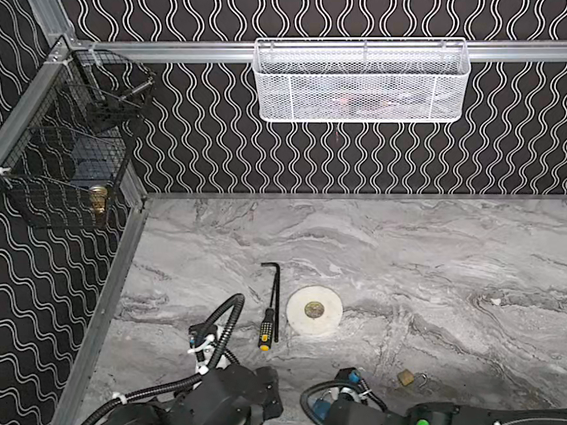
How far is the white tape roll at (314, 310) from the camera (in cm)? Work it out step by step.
True size ~ 11.4 cm
Endpoints: (296, 291), (333, 329)
Apparent size = sqrt((333 - 296)**2 + (329 - 291)**2) = 53 px
Focal length ~ 490 px
Distance = focal length * true size / apparent size = 490 * 11.4 / 53 = 105.4 cm
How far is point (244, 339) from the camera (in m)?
0.976
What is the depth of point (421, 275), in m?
1.077
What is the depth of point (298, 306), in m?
1.021
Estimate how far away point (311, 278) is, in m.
1.076
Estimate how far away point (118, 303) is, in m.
1.033
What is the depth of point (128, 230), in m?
1.224
